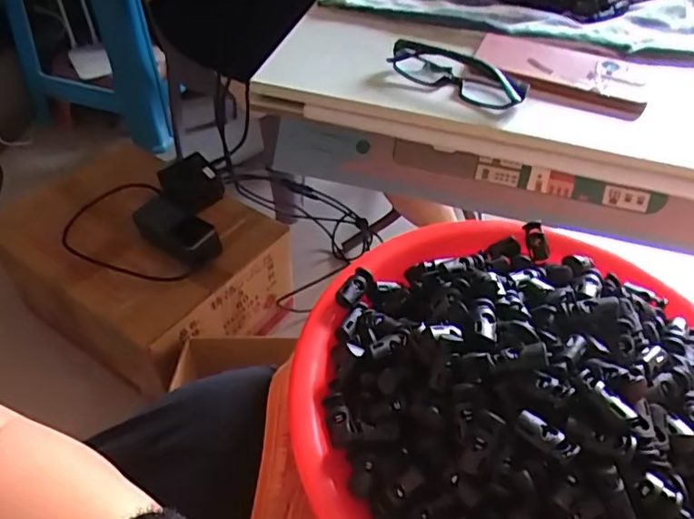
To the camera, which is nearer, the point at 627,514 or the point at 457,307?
the point at 627,514

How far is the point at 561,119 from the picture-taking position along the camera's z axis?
500mm

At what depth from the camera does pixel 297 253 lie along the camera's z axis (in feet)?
3.72

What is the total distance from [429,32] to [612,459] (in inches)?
21.55

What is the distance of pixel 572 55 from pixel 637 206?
17.4cm

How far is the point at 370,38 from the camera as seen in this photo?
69.2 cm

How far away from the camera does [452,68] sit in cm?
55.2

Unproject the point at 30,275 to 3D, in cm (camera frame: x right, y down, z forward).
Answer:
(-45.9, 2.3, 79.0)

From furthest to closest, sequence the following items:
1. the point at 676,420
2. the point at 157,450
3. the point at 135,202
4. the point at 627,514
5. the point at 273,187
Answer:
1. the point at 273,187
2. the point at 135,202
3. the point at 157,450
4. the point at 676,420
5. the point at 627,514

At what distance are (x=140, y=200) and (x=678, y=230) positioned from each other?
727 millimetres

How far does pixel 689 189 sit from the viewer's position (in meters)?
0.47

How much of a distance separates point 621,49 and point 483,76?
0.18 metres

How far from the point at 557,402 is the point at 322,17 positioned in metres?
0.53

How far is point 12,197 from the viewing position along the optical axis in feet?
3.23

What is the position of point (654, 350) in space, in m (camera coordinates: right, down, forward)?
(0.148, 0.044, 0.263)

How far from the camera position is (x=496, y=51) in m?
0.56

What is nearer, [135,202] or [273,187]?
[135,202]

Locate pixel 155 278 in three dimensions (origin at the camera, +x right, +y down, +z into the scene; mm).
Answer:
(-262, 26, 746)

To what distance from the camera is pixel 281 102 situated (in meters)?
0.52

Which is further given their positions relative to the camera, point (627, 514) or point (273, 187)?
point (273, 187)

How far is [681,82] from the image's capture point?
1.852ft

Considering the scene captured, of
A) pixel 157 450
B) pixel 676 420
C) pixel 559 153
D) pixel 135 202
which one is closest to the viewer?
pixel 676 420

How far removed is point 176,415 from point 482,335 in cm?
17.4
